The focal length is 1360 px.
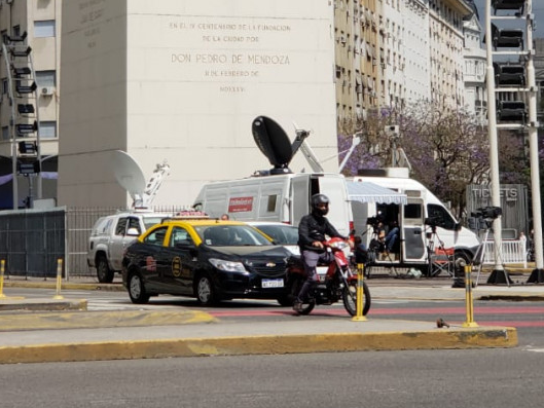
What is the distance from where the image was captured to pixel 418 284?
3456 cm

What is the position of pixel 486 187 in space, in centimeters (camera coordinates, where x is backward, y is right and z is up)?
(-3413, 537, 41)

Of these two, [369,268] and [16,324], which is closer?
[16,324]

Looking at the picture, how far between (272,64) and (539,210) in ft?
68.0

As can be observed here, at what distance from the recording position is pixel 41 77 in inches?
2965

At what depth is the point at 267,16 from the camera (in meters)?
48.0

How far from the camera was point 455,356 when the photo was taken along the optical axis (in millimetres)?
13275

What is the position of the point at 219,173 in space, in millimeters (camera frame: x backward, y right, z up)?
(-48203, -1864, 1096)

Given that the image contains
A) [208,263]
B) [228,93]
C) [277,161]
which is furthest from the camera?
[228,93]

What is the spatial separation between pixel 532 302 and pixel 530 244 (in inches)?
1918

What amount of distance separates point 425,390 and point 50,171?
64582mm

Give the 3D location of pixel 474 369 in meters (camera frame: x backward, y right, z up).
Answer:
(-11.83, 1.75, -1.43)

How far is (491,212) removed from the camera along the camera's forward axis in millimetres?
27968

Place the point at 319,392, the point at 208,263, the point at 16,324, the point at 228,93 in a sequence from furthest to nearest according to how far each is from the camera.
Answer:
1. the point at 228,93
2. the point at 208,263
3. the point at 16,324
4. the point at 319,392

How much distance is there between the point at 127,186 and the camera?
132ft

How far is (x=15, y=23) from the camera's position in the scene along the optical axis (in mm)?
76820

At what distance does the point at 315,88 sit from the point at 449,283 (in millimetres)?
15855

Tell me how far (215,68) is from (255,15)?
2337mm

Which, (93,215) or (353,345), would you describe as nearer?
(353,345)

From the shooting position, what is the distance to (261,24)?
4794 cm

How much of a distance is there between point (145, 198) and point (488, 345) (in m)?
27.4

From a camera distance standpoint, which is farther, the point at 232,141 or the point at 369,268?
the point at 232,141

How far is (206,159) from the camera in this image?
48.0m
